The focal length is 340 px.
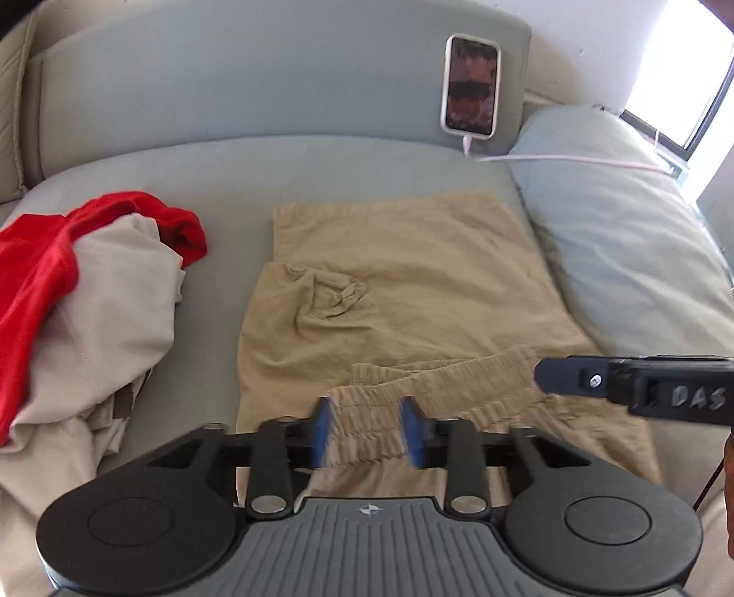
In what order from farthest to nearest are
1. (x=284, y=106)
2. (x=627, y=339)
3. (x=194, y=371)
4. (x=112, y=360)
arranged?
1. (x=284, y=106)
2. (x=627, y=339)
3. (x=194, y=371)
4. (x=112, y=360)

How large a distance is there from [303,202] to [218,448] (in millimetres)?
304

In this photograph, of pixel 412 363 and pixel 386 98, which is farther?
pixel 386 98

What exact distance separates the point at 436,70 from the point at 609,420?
481 mm

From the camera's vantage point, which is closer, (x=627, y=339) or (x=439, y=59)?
(x=627, y=339)

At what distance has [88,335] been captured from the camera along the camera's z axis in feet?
0.463

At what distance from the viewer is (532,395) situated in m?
0.191

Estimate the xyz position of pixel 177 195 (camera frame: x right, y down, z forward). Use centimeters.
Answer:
(-22.4, -14.8, 32.9)

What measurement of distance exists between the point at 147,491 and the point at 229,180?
377mm

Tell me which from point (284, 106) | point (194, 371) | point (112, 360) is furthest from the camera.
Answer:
point (284, 106)

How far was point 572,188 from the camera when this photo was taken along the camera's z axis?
14.23 inches

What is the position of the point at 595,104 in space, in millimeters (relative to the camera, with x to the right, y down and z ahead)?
(510, -496, 528)

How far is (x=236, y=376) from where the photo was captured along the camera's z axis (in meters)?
0.218

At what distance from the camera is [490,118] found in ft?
1.366

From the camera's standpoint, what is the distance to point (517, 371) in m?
0.198

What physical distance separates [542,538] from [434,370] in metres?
0.150

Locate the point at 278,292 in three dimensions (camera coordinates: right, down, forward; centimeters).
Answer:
(-6.6, -2.2, 23.8)

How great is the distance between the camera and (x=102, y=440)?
149mm

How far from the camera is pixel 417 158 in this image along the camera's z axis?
1.351 feet

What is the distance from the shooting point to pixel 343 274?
262mm

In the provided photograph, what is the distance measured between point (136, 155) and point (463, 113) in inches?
19.36

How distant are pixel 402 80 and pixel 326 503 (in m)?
0.511

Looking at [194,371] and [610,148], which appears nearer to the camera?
[194,371]
